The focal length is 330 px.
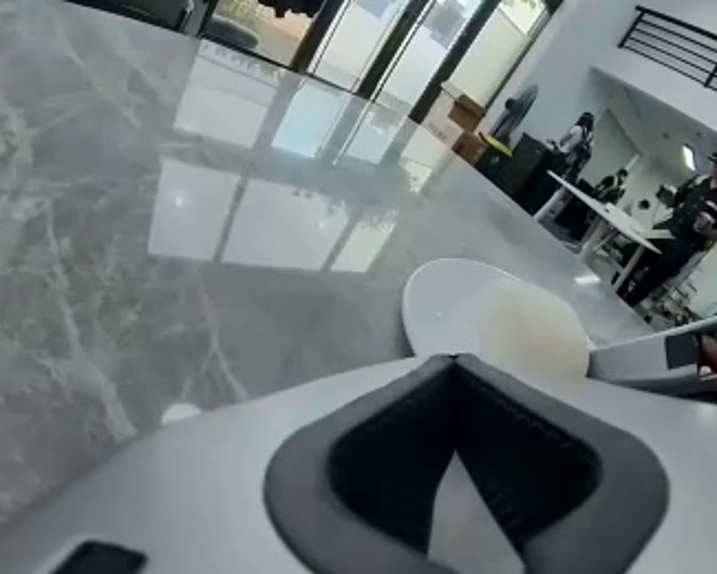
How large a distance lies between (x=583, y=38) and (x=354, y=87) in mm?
3263

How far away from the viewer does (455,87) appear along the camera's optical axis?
3222 millimetres

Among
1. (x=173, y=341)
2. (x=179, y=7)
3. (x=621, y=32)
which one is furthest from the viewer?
(x=621, y=32)

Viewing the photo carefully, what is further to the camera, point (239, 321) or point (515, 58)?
point (515, 58)

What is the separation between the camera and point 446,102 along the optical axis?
3316 millimetres

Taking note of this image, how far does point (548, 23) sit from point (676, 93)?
2012 millimetres

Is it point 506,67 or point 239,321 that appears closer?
point 239,321

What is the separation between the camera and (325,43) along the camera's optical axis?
276.2cm

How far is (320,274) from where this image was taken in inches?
8.70

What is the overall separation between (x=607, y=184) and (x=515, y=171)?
7.630ft

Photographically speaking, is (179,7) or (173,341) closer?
(173,341)

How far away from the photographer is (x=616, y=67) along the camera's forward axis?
10.066 ft

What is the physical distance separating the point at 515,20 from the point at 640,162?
444.4cm

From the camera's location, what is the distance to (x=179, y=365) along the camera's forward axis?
14.4 centimetres

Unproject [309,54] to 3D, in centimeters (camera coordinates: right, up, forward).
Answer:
(-59.3, 221.2, 282.0)

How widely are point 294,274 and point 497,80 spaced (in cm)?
466.8

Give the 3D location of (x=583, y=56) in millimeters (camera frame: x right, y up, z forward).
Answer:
(3025, 3117, 3160)

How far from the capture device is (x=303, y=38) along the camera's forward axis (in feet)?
8.894

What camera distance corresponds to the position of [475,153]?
3.360 m

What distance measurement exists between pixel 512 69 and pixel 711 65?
2800 millimetres

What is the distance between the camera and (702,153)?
9.829 feet

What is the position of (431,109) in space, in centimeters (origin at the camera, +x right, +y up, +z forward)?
(80.8, 211.7, 355.9)

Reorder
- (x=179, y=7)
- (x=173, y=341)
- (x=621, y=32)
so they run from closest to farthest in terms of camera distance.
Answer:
1. (x=173, y=341)
2. (x=179, y=7)
3. (x=621, y=32)
